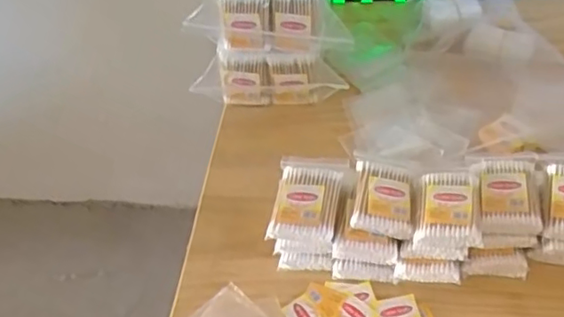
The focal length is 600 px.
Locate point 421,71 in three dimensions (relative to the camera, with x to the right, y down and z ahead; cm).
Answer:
(16.7, -10.4, 71.4)

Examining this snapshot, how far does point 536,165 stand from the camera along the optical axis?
1.802 ft

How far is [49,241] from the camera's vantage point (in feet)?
4.17

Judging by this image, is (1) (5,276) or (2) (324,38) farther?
(1) (5,276)

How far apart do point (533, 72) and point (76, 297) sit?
909 millimetres

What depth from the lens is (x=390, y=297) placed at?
552 mm

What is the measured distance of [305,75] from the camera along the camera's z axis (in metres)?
0.69

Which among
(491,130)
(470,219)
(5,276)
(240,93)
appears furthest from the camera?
(5,276)

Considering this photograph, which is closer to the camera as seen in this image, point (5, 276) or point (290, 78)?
point (290, 78)

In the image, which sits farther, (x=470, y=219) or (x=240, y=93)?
(x=240, y=93)

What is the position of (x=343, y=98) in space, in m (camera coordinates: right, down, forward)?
(0.074, -0.072, 0.720)

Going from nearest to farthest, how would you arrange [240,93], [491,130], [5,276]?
1. [491,130]
2. [240,93]
3. [5,276]

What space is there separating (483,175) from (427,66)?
8.28 inches

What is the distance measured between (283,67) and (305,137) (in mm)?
84

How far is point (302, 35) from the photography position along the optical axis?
2.175 feet

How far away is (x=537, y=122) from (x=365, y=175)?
0.22 m

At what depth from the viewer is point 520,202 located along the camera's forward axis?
1.709 feet

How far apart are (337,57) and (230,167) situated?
0.22 metres

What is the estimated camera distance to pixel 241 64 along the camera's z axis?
698 mm

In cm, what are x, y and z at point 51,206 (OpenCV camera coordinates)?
(-50.0, 10.5, 131.4)

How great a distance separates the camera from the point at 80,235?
1254 millimetres

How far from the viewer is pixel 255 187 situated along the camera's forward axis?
0.64 m

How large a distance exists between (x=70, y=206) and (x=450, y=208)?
985mm
